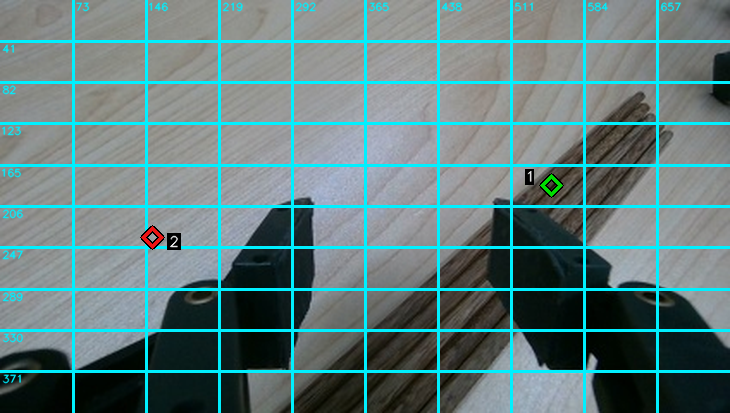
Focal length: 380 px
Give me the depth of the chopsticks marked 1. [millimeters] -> About 150 mm
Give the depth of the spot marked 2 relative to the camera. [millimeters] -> About 131 mm
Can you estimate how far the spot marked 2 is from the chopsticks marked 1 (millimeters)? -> About 152 mm
